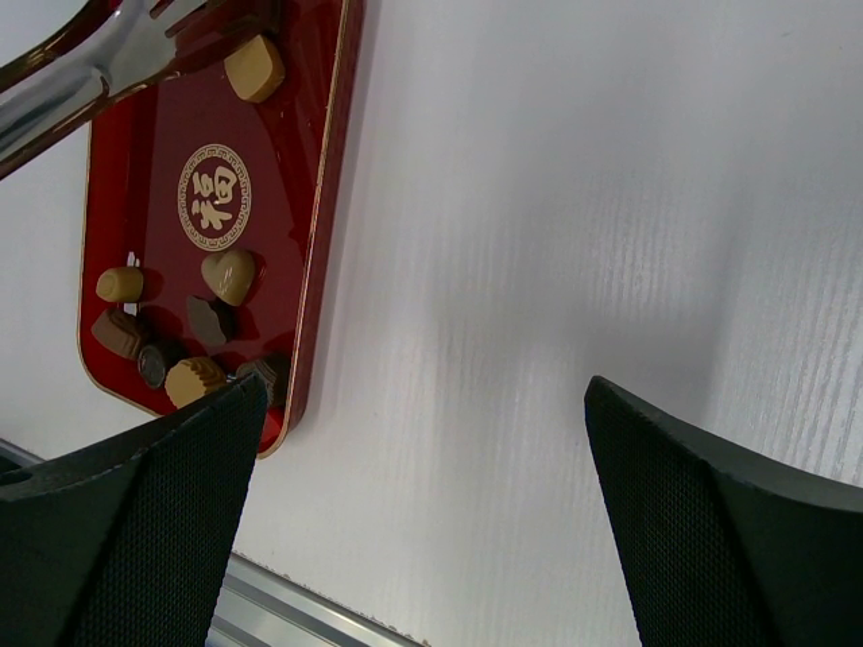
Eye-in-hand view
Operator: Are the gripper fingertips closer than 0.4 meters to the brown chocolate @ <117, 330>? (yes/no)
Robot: Yes
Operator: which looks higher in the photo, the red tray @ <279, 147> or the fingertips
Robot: The red tray @ <279, 147>.
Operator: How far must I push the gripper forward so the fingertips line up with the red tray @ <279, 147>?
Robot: Approximately 0.145 meters.
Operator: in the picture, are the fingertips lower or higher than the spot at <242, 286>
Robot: Lower.
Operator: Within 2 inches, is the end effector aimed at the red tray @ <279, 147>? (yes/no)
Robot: No
